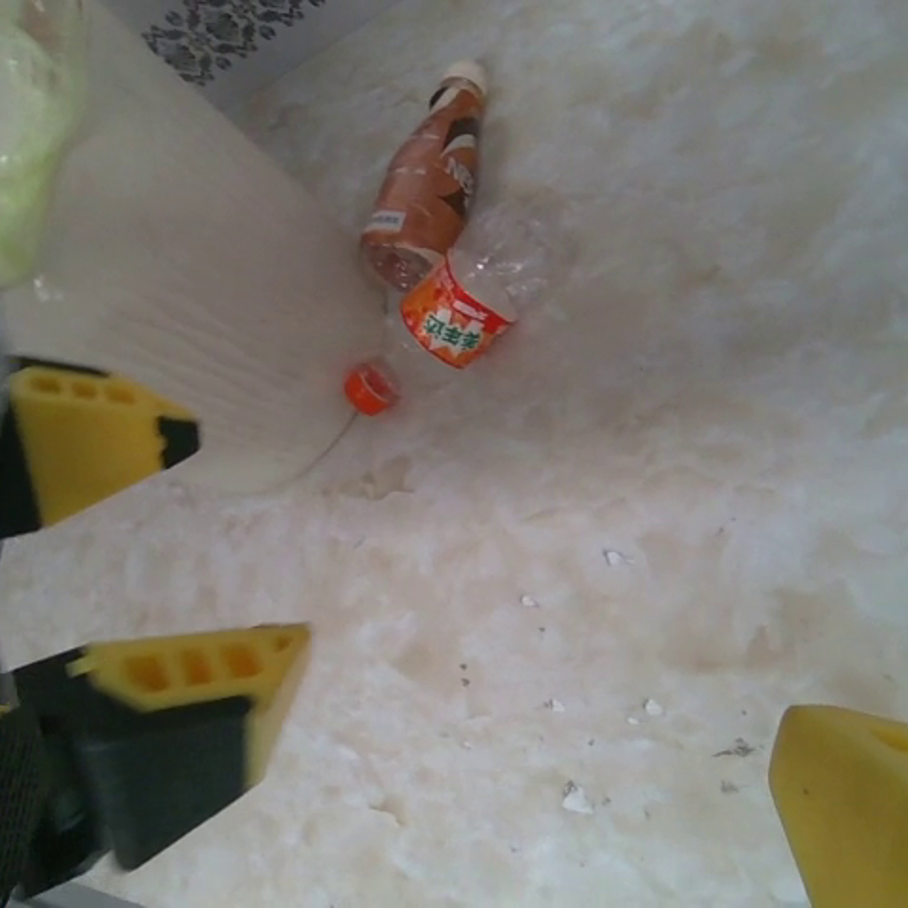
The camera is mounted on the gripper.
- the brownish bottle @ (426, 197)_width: 0.054 m
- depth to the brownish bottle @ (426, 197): 0.456 m
